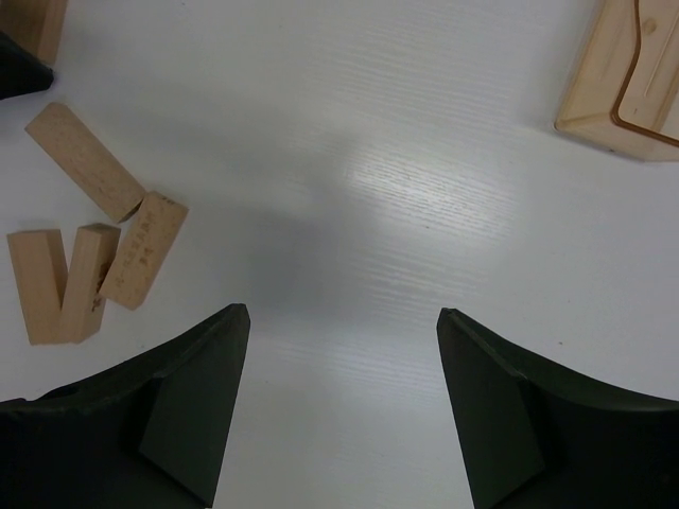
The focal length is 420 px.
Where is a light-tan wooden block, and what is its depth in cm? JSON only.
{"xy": [57, 129], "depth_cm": 25.0}
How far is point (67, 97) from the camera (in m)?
0.254
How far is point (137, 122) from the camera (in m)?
0.259
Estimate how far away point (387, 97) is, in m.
0.262
